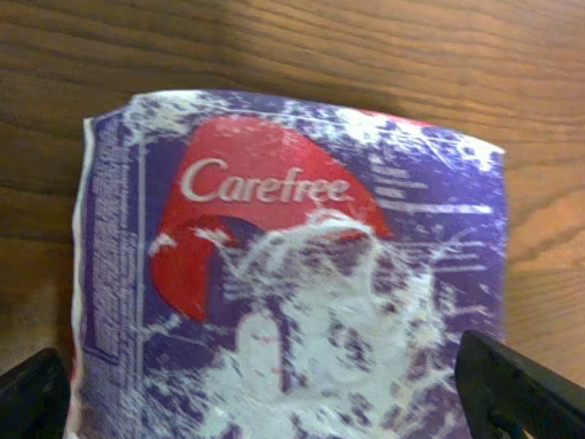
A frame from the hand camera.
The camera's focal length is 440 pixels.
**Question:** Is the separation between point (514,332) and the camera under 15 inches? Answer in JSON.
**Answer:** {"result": true}

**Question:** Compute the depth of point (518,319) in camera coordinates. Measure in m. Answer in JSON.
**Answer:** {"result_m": 0.242}

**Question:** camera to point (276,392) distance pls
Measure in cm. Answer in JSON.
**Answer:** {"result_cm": 8.9}

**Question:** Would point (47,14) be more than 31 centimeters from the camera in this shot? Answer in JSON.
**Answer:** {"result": false}

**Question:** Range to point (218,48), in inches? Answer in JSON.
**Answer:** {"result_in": 6.1}

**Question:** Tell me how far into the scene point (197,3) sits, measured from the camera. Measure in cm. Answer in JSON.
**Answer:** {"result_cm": 15.3}

